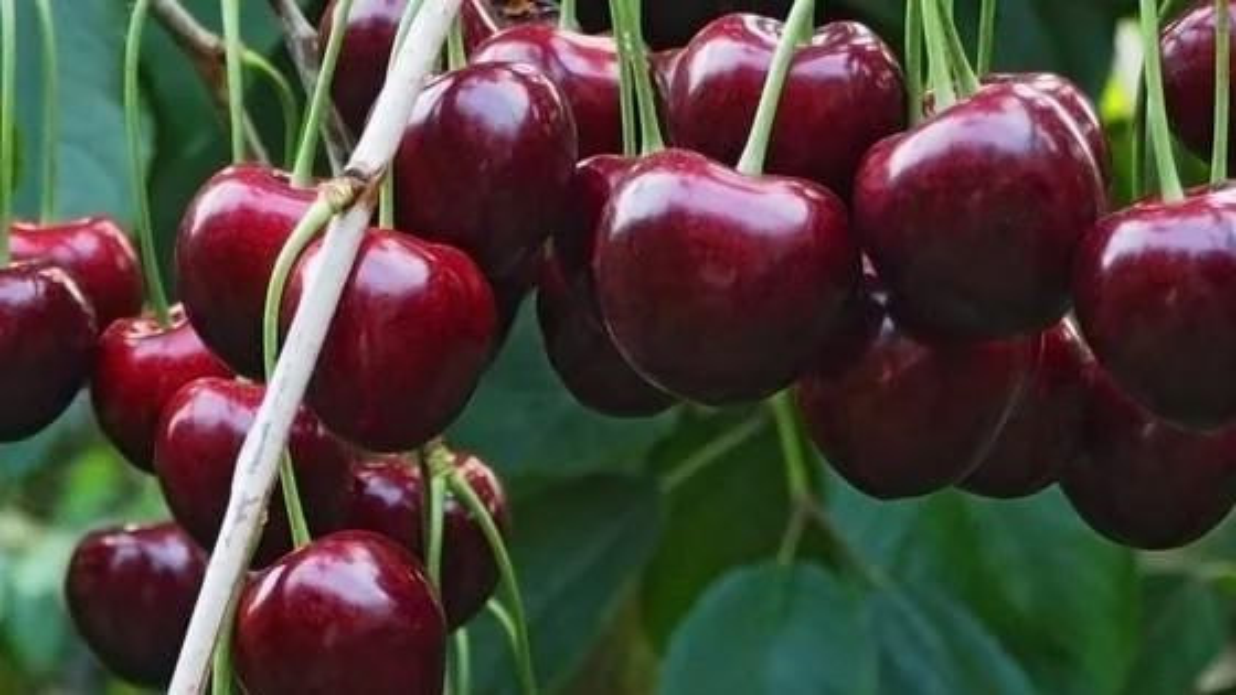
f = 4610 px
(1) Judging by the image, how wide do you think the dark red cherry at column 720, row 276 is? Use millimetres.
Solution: 26 mm
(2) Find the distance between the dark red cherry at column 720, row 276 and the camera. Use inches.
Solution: 18.7 in
